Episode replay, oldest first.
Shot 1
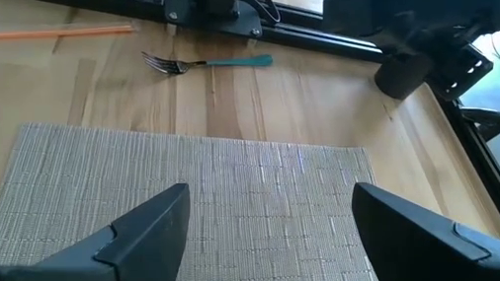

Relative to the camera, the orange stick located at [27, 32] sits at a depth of 0.340 m.
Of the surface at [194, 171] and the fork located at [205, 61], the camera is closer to the surface at [194, 171].
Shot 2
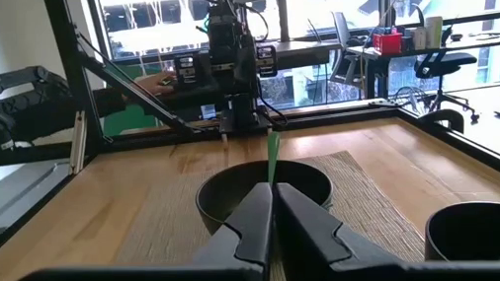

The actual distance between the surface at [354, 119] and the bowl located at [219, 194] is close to 0.487 m.
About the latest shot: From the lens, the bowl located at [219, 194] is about 0.393 m away.
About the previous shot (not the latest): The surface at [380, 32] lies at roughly 0.296 m from the camera.
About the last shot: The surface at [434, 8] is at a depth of 3.529 m.
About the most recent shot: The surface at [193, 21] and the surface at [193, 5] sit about 0.156 m from each other.
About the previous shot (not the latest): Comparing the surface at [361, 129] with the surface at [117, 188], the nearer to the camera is the surface at [117, 188].
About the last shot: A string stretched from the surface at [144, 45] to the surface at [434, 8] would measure 3.180 m.
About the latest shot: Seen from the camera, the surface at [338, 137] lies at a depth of 0.685 m.
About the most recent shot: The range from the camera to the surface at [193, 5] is 3.330 m.
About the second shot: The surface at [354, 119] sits 0.770 m from the camera.
